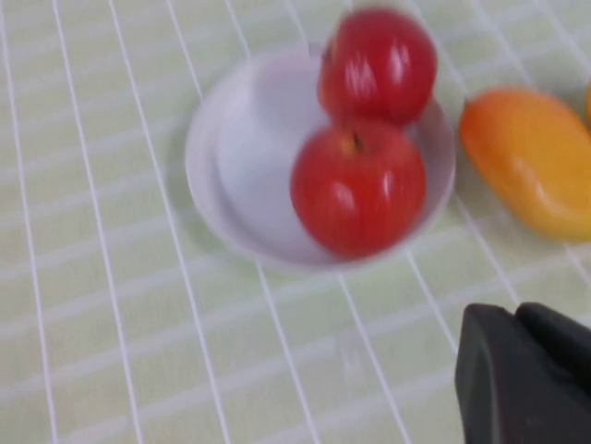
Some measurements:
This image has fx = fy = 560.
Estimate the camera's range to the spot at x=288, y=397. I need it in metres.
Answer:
About 0.328 m.
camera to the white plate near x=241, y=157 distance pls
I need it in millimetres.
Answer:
About 408 mm.
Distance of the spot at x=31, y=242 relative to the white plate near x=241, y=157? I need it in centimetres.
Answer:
Best guess: 15.8 cm.
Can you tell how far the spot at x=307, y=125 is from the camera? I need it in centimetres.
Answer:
That's 41.7 cm.
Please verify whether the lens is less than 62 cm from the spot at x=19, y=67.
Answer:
yes
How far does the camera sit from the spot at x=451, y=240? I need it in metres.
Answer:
Estimated at 0.368 m.
